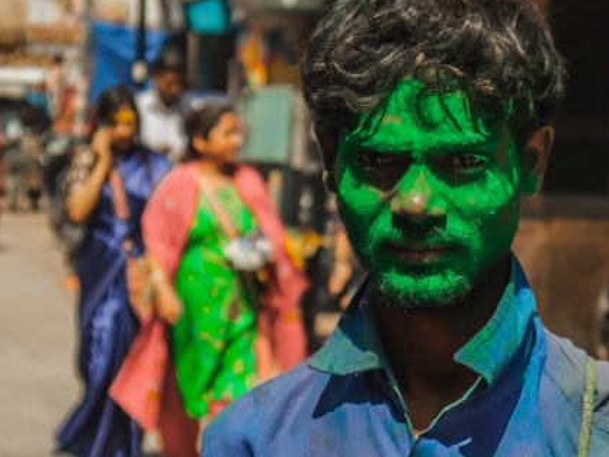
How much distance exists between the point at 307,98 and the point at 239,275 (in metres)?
6.61

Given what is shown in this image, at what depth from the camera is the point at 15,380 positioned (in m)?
13.2

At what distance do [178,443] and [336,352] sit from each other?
6991 millimetres

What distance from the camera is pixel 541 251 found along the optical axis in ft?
46.0

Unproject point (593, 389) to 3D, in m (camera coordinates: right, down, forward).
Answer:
(0.31, 0.17, 2.32)

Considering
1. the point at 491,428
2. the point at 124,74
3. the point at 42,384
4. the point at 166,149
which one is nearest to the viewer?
the point at 491,428

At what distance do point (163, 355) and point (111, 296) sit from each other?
1.00 metres

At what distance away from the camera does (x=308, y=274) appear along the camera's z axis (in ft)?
38.8

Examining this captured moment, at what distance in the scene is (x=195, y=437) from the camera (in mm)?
9331

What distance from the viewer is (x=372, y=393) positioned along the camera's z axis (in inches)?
92.8

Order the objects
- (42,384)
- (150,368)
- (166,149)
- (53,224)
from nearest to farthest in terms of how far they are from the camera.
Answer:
1. (150,368)
2. (42,384)
3. (166,149)
4. (53,224)

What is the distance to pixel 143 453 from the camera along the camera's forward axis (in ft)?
36.0

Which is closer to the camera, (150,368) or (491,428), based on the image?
(491,428)

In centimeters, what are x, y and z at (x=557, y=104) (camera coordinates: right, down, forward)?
(29, -14, 247)

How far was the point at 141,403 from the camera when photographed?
9.19 meters

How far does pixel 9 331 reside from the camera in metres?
15.8

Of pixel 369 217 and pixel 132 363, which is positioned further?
pixel 132 363

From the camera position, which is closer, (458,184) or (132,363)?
(458,184)

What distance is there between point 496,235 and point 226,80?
97.2 feet

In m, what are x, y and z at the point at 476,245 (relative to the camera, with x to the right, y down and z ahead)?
(0.18, 0.02, 2.34)

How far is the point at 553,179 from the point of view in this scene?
19.4 metres

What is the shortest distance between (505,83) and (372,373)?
342 millimetres

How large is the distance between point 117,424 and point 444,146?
7832mm
